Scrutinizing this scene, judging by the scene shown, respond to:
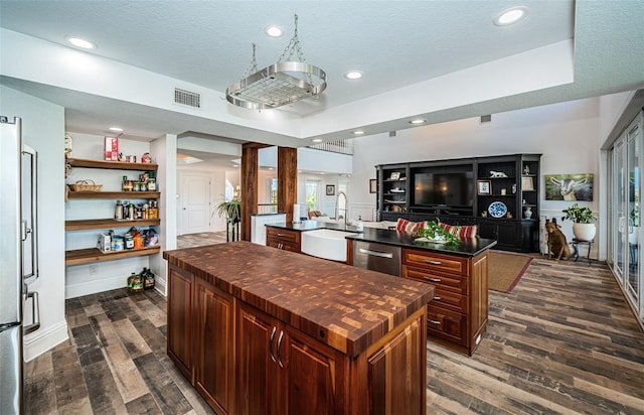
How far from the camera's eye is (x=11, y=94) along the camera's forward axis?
228cm

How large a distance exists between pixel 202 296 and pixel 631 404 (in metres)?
2.94

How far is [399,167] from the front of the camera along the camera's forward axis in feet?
29.1

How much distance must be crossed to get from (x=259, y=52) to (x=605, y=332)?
4.30 meters

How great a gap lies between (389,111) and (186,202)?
8.16 m

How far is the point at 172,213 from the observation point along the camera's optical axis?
4.06 metres

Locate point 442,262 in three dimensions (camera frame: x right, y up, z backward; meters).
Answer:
(1.07, -0.49, -2.52)

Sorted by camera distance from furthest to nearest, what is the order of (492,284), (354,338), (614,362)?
(492,284) > (614,362) > (354,338)

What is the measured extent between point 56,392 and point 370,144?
31.2ft

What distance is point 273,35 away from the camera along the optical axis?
6.98ft

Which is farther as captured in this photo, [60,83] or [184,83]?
[184,83]

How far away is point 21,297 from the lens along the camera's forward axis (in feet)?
5.00

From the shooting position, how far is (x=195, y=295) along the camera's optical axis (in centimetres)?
191

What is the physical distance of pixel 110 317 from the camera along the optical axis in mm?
3234

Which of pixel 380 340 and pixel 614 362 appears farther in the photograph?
pixel 614 362

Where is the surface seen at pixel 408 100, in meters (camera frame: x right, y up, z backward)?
(0.94, 1.17, -3.07)

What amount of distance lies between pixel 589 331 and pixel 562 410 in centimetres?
157

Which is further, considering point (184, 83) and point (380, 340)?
point (184, 83)

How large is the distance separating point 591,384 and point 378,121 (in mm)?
2963

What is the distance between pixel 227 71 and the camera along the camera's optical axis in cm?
272

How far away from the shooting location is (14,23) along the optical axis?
195cm

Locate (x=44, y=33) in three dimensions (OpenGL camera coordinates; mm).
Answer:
(-2041, 1278, -2072)

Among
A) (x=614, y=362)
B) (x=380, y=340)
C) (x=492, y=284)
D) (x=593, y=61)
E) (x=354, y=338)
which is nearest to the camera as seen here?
(x=354, y=338)
